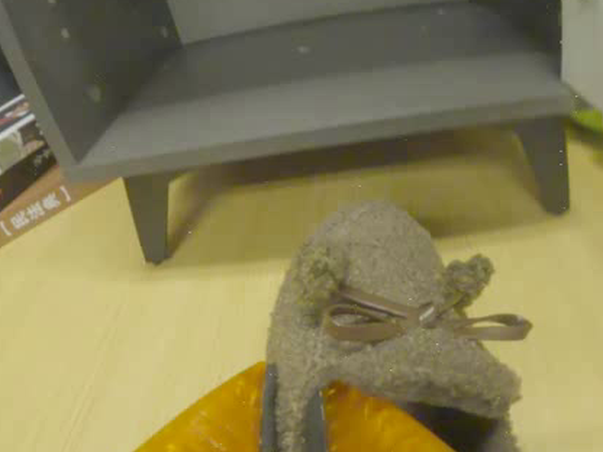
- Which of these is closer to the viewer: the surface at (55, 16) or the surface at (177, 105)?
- The surface at (55, 16).
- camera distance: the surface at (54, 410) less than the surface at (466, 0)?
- Yes.
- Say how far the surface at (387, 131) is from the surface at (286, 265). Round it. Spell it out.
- Fifteen centimetres.
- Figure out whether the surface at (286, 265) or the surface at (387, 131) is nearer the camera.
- The surface at (387, 131).
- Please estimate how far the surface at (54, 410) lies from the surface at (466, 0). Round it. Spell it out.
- Sixty-one centimetres.
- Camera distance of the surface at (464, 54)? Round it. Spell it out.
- Thirty-four centimetres.
